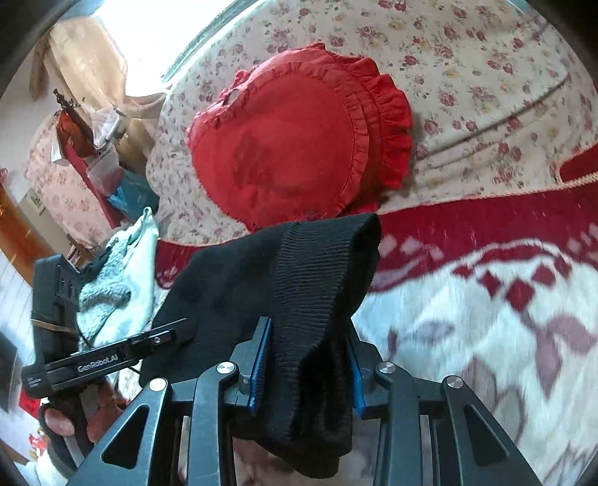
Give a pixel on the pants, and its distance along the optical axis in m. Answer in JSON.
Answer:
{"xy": [321, 277], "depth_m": 0.099}

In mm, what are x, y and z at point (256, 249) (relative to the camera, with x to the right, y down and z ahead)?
(-29, -11, 151)

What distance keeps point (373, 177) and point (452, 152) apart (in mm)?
140

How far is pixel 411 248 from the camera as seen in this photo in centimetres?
20.9

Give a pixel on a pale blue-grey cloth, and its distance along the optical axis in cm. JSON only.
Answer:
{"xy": [120, 284], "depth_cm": 45.6}

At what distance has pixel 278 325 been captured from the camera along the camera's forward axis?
0.335 feet

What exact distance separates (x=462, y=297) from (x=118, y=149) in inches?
61.48

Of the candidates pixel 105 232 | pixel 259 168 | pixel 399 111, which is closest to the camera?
pixel 399 111

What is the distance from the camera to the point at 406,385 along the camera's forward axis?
64 mm

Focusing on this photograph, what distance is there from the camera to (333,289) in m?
0.09

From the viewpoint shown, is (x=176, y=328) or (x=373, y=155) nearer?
(x=176, y=328)

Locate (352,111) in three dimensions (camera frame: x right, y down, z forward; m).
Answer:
(0.066, -0.198, 0.245)

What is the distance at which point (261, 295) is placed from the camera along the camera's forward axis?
0.464 feet

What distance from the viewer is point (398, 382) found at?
2.60 inches

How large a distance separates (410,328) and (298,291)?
0.11 meters

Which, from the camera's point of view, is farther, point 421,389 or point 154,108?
point 154,108

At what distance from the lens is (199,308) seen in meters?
0.18

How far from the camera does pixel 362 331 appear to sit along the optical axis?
183 millimetres

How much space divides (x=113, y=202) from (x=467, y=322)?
48.57 inches
